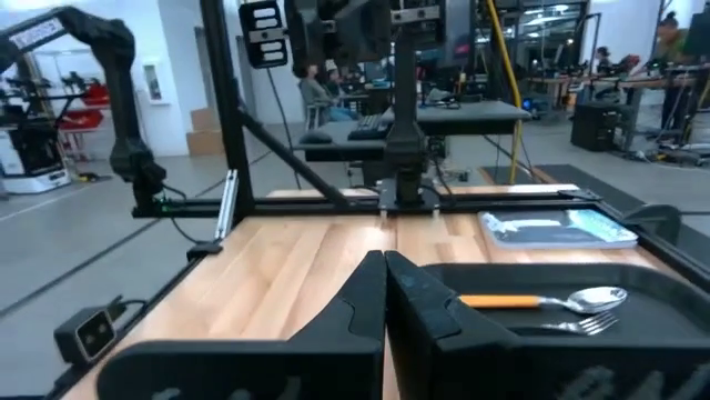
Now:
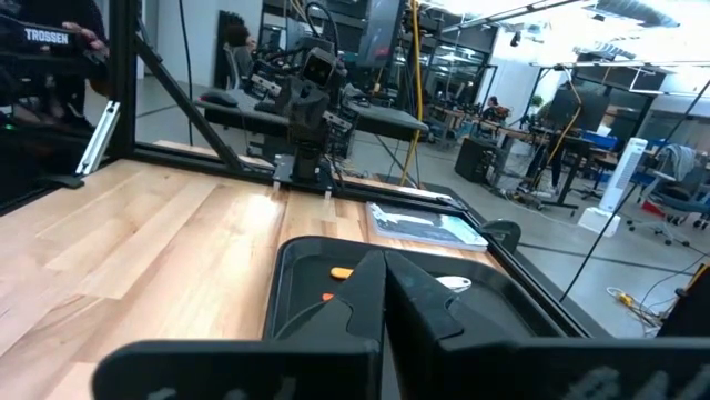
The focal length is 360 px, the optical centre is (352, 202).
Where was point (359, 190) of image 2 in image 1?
[468, 201]
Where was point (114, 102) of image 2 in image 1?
[233, 170]
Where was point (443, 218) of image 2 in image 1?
[571, 214]
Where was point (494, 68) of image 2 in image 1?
[596, 16]
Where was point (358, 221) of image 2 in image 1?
[474, 237]
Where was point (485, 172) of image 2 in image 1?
[611, 137]
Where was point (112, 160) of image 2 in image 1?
[239, 220]
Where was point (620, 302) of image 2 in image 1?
out of view
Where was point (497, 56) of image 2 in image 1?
[597, 1]
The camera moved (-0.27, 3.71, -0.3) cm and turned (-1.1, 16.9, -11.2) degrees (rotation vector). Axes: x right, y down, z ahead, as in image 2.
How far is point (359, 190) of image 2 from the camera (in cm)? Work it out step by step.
Match in image 1: (468, 201)
Lens distortion: small
Without the rotation = (468, 201) rotated by (1.1, -16.9, 11.2) degrees = (357, 206)
Disparity in y = 206 - 190 = 16 px
Pixels from centre = 206 - 202 = 4 px
Depth = (focal length × move down - pixels from centre × move ahead) / disparity = (360 × 3.71 - 4 × (-0.3)) / 16 = (1335.6 - (-1.2)) / 16 = 1336.8 / 16 = 83.5 cm
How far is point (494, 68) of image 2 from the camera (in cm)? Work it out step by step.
Match in image 1: (596, 16)
Lens distortion: small
Without the rotation = (596, 16) rotated by (1.1, -16.9, 11.2) degrees = (492, 70)
Disparity in x = 492 - 494 = -2 px, too small to triangulate
Depth by eye ≈ 544.2 cm
